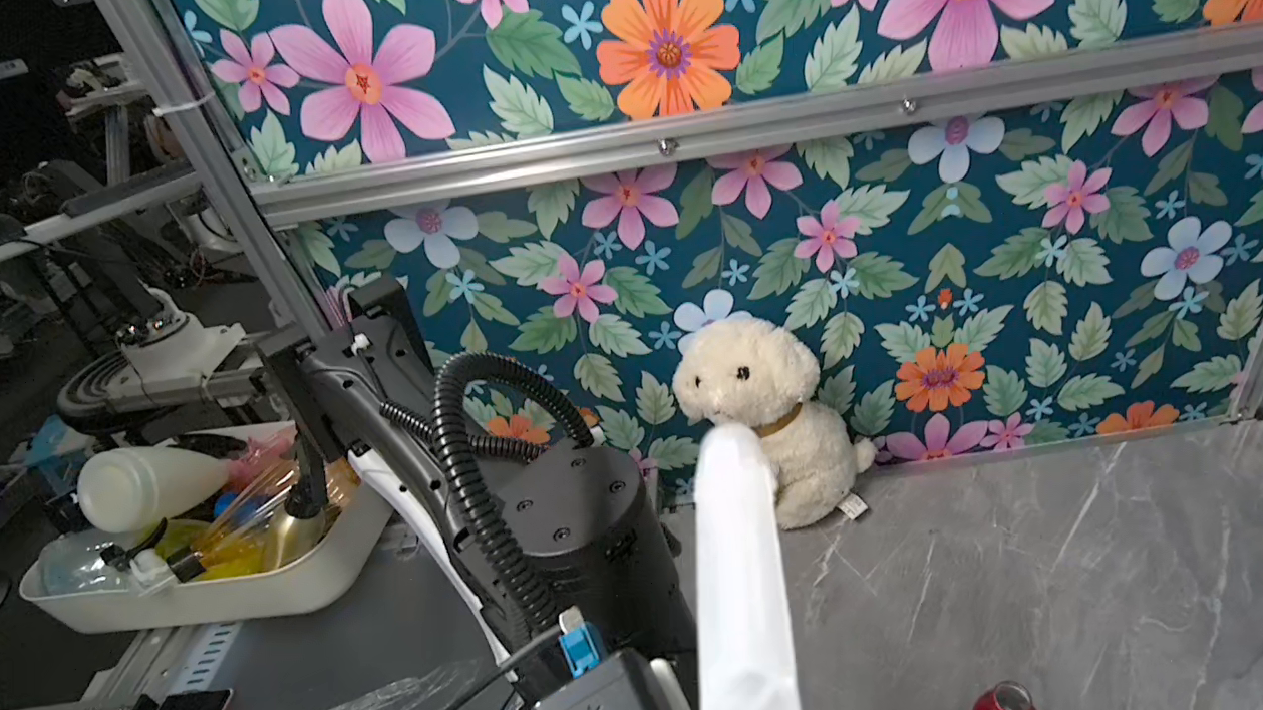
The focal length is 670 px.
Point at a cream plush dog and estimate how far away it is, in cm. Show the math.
Position in the image: (746, 373)
Edge pixels: (704, 329), (843, 496)
Size in pixels = sqrt((843 - 704)^2 + (496 - 329)^2) = 217 px
Real size ≈ 22.5 cm
Distance = focal length * real size / size in pixels = 670 * 22.5 / 217 = 69.5 cm
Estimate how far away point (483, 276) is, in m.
0.683
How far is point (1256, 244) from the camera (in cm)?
69.4
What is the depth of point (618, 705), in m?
0.181
